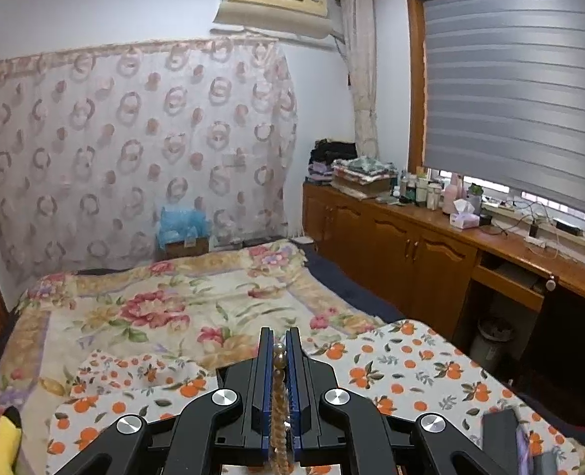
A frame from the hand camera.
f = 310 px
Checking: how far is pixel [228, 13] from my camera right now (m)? 1.64 m
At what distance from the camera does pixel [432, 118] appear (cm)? 185 cm
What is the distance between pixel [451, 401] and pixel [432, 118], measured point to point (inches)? 77 in
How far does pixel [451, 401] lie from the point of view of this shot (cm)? 38 cm
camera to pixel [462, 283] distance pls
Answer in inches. 52 in
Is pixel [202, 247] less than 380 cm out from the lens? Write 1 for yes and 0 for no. 1
